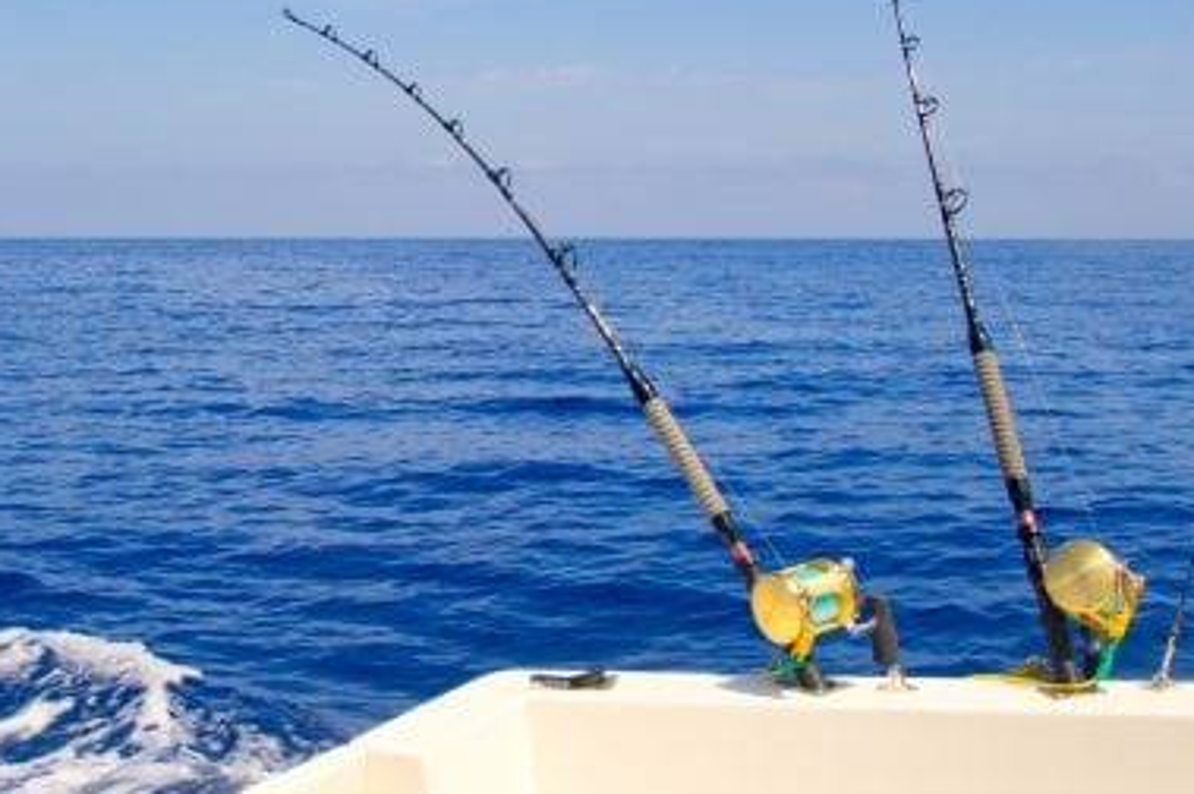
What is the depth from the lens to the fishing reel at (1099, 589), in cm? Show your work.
Edge pixels: (1047, 552), (1134, 615)
Real size across the line of sight ≈ 23.6 cm
Apparent size = √((1134 - 1047)² + (615 - 552)²) = 107 px
Focal length ≈ 1540 px
Distance = focal length · real size / apparent size = 1540 · 23.6 / 107 = 339.7 cm
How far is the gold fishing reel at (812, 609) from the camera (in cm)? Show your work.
Edge pixels: (749, 606), (862, 606)
Real size across the line of sight ≈ 24.5 cm
Apparent size = 862 - 749 = 113 px
Distance = focal length · real size / apparent size = 1540 · 24.5 / 113 = 333.9 cm
